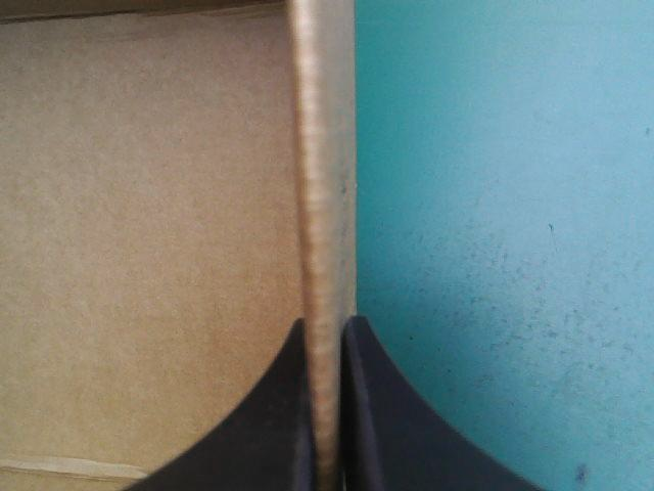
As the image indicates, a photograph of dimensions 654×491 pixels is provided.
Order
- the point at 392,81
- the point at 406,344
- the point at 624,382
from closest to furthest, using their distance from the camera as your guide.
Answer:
the point at 624,382 → the point at 406,344 → the point at 392,81

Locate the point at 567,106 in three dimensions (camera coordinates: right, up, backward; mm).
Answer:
(171, 81, -360)

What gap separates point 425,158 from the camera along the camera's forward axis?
38.6 cm

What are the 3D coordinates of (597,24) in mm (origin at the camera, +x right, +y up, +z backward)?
(199, 145, -374)

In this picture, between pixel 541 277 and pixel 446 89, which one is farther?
pixel 446 89

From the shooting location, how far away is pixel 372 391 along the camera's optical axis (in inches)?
3.39

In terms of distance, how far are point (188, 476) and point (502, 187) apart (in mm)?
332

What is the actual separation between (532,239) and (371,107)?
0.550ft

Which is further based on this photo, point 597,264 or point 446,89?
point 446,89

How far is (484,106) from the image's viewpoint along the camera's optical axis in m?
0.383

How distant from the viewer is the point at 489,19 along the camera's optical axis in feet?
1.338

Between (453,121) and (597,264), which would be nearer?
(597,264)

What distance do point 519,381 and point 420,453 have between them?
0.899 ft

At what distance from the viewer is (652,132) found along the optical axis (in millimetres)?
334

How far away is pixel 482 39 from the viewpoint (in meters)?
0.404

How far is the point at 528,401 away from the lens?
12.06 inches

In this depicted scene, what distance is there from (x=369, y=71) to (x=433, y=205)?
0.456ft

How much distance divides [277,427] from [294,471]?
0.040 ft

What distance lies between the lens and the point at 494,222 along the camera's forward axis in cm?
35.1

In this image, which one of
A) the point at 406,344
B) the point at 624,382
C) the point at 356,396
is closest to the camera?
the point at 356,396

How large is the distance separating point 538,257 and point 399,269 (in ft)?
0.303

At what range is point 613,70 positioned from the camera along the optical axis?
35.7 cm

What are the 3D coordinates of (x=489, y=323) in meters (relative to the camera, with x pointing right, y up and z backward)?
(0.107, -0.066, -0.329)
